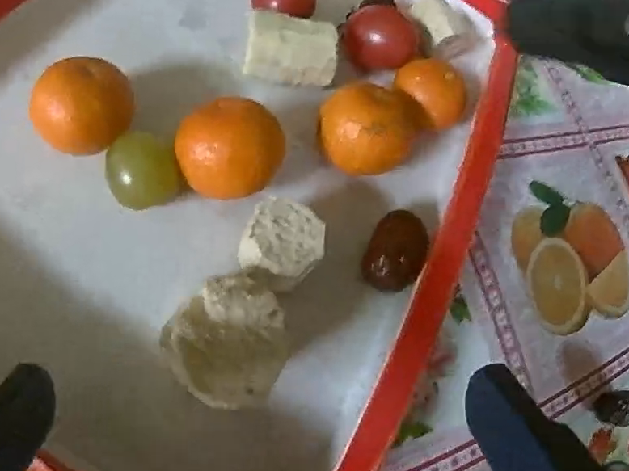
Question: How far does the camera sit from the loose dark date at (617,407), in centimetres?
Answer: 16.7 centimetres

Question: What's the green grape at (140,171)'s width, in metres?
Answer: 0.022 metres

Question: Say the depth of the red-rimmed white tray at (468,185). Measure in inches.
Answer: 7.1 inches

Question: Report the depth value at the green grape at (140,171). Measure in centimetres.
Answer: 14.9 centimetres

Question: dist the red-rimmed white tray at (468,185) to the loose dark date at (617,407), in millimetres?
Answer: 125 millimetres

